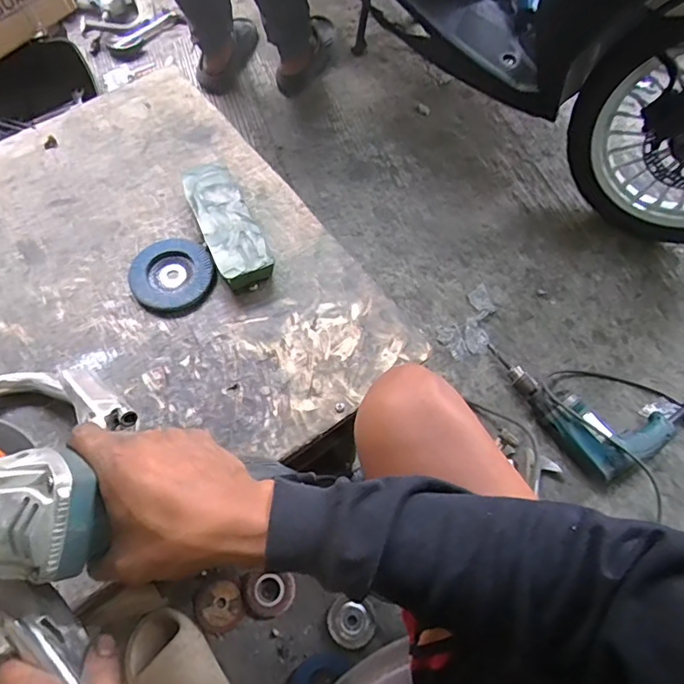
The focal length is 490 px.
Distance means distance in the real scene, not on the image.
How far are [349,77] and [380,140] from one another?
285 mm

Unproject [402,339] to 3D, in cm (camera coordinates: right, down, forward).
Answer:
(7.0, -0.3, 57.2)

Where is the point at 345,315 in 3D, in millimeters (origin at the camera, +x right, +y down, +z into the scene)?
(4, -31, 582)

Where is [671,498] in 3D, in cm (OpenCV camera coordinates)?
(63.8, 30.3, 95.1)

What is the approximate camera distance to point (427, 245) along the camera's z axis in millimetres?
1181

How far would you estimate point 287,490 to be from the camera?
324 mm

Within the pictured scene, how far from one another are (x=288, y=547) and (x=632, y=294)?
1.132 m

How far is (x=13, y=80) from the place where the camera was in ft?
4.131

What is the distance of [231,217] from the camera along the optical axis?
601 millimetres

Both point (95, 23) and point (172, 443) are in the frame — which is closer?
point (172, 443)

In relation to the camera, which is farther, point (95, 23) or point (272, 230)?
point (95, 23)

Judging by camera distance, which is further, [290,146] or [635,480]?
[290,146]

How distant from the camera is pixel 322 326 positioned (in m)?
0.575

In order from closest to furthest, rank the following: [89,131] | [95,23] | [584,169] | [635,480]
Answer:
1. [89,131]
2. [635,480]
3. [584,169]
4. [95,23]

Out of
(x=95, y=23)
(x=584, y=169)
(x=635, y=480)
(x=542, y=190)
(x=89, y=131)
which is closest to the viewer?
(x=89, y=131)

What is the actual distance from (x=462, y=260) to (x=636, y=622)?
0.958 metres

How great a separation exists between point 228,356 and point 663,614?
1.440ft

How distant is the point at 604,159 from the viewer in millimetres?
1141

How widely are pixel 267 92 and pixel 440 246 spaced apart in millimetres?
750

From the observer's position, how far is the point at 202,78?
4.689 ft

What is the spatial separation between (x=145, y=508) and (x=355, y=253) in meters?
0.936

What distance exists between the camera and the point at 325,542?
0.983 feet

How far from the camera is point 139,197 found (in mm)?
653
